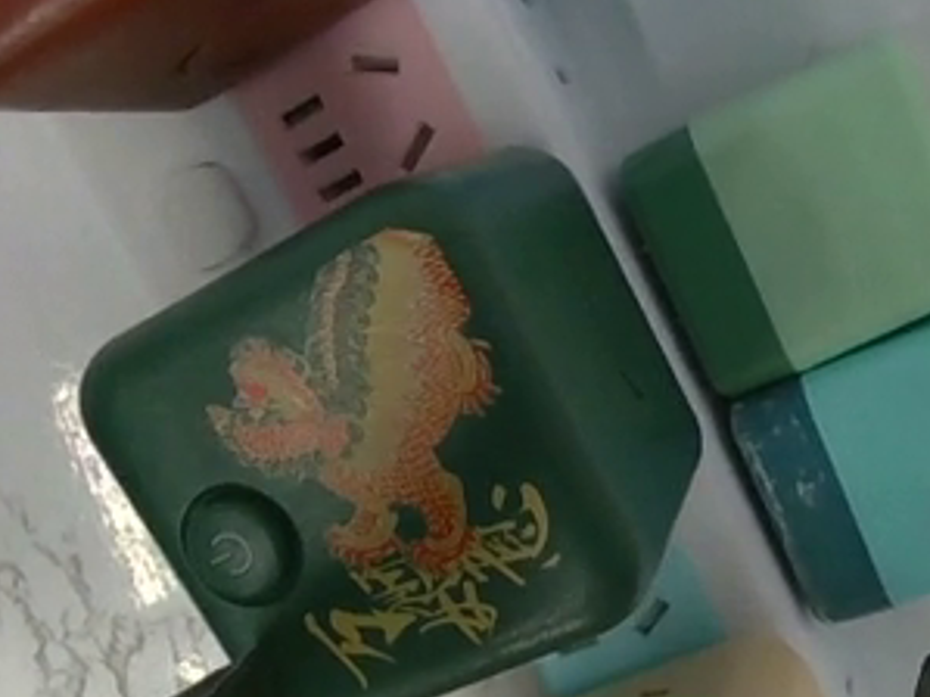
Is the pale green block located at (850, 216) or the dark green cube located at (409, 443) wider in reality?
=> the dark green cube
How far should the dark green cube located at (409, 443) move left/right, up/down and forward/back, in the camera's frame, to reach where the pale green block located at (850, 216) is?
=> right by 58 mm, then up by 37 mm, then forward by 44 mm
